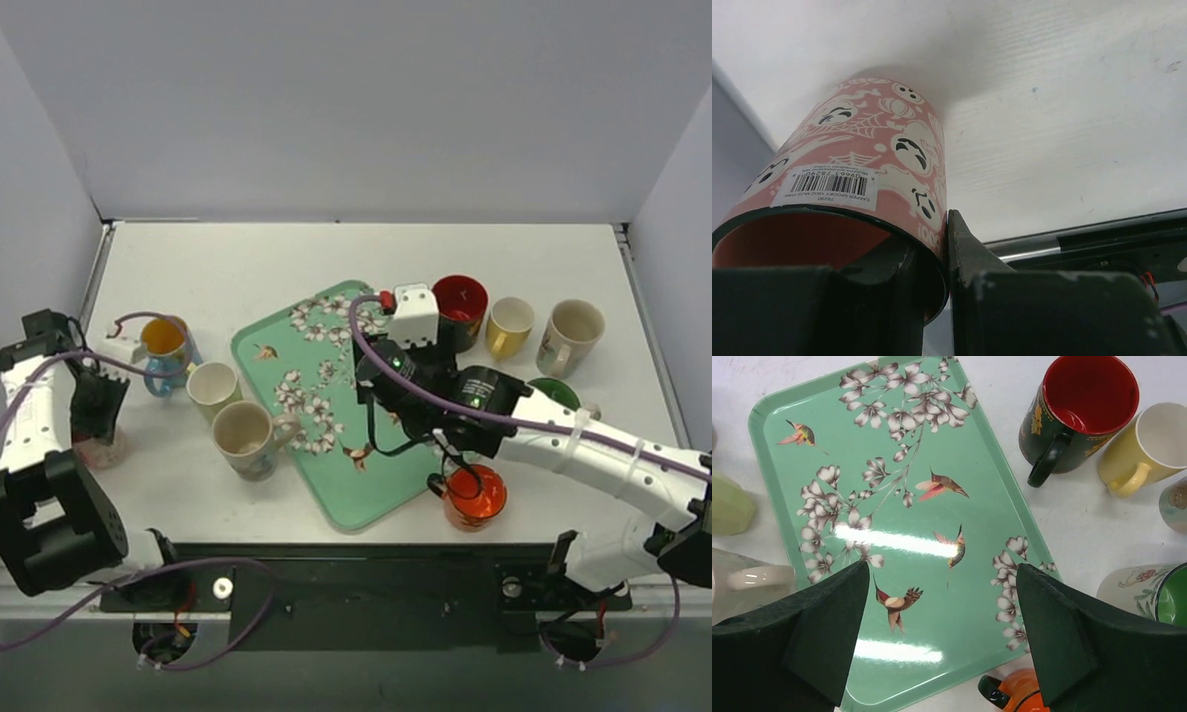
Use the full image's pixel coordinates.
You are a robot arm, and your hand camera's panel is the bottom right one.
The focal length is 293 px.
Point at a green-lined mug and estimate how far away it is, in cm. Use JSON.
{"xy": [1168, 596], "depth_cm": 36.8}
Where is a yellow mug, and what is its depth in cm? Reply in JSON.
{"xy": [1150, 449], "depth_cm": 33.7}
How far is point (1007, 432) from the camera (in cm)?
41.8
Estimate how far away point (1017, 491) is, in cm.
38.3
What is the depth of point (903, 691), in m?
0.351
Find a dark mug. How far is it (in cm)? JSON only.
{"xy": [1079, 412], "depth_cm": 39.0}
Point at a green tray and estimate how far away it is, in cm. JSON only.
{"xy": [978, 601], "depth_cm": 37.0}
